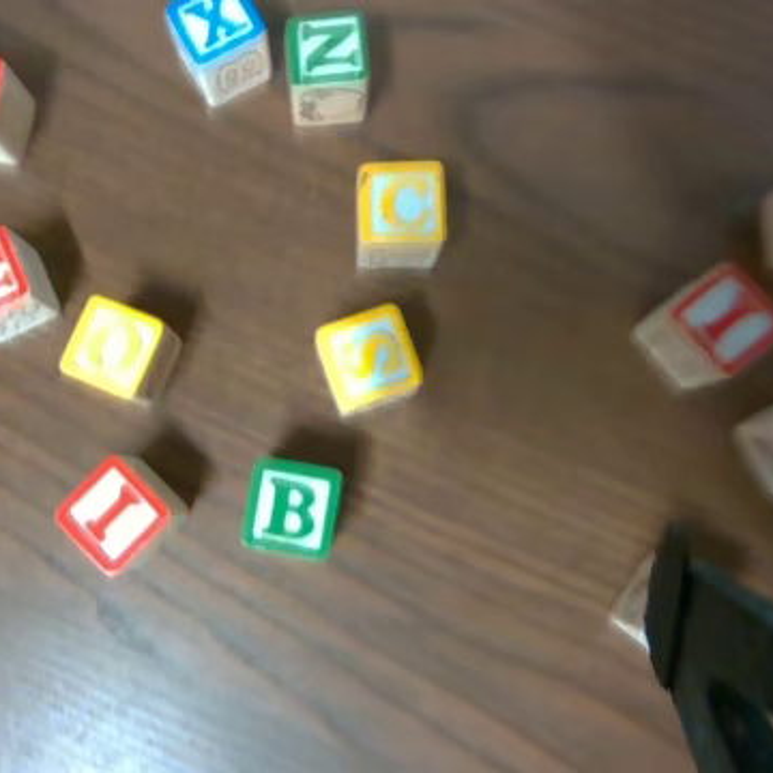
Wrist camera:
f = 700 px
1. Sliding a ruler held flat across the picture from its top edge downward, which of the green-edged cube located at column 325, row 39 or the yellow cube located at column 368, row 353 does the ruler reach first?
The green-edged cube
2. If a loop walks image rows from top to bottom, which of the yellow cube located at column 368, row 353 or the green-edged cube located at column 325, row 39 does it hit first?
The green-edged cube
